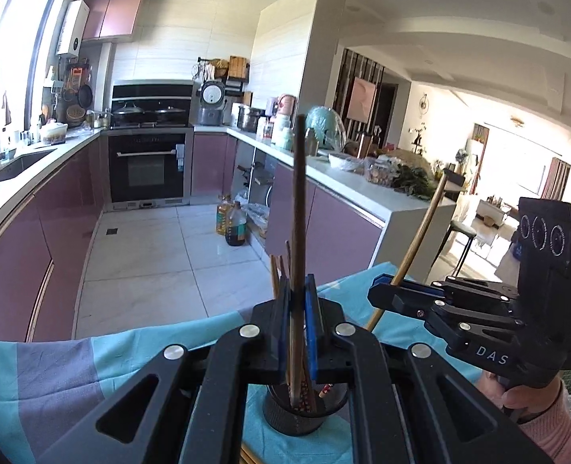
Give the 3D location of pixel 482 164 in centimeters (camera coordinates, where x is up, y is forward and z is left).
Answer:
(140.1, 385.6, -422.3)

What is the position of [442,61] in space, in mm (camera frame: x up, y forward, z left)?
(2275, 2192, -2105)

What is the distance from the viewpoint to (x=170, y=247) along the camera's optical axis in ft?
5.362

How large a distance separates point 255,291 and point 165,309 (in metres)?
0.540

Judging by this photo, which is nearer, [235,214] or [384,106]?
[235,214]

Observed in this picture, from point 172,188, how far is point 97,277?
1145 mm

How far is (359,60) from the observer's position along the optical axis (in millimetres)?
2857

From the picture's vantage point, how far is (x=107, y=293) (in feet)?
3.663

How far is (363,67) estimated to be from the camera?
2.948 meters

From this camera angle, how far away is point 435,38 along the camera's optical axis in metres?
1.414

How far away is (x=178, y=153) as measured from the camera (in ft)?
6.387

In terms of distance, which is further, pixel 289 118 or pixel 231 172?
pixel 231 172

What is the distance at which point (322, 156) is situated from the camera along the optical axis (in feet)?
4.464

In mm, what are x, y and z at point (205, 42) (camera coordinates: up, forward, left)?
(1929, 1867, 854)

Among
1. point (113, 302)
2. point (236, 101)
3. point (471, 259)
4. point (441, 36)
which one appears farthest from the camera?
point (471, 259)

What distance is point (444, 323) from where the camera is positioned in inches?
4.48

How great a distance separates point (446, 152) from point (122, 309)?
19.042 feet

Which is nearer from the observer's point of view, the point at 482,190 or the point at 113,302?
the point at 113,302

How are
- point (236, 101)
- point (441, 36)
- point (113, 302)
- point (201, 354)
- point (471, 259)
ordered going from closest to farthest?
point (201, 354), point (113, 302), point (441, 36), point (236, 101), point (471, 259)

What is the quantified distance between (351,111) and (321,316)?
374.3cm

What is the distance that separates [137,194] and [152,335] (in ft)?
6.835

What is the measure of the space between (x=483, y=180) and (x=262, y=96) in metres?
4.803

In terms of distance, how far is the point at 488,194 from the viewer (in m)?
3.816
